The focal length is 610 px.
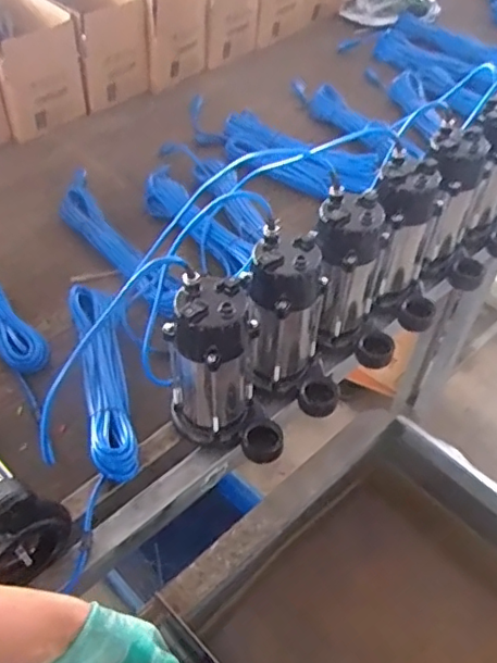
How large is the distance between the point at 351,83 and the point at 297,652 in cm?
135.1

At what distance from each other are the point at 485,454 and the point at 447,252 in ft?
2.959

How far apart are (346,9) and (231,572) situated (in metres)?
1.540

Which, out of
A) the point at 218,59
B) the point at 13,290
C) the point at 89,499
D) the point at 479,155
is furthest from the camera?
the point at 218,59

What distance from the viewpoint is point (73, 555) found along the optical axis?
2.345 feet

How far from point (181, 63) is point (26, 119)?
0.402m

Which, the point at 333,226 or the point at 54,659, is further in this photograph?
the point at 333,226

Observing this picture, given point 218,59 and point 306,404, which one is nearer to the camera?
point 306,404

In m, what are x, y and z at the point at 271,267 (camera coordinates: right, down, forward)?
(0.027, -0.077, 0.763)

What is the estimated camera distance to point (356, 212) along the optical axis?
83.0 cm

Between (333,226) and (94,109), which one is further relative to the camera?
(94,109)

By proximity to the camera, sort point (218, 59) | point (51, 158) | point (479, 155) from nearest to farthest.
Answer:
point (479, 155)
point (51, 158)
point (218, 59)

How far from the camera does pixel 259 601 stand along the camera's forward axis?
0.971 meters

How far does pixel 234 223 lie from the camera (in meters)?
1.105

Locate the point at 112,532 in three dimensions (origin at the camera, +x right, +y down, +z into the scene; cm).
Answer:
(-17.2, 25.5, 75.0)

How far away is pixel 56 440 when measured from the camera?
0.839 meters

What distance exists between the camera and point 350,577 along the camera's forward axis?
0.968 m

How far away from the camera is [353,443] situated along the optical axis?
0.870 metres

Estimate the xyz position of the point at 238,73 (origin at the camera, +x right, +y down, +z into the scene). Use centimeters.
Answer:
(-2.6, -62.8, 154.1)

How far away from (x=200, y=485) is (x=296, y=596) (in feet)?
0.984

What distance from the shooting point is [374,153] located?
1.210 metres

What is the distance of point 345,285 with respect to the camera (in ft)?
2.939

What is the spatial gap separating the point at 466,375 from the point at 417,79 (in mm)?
1001
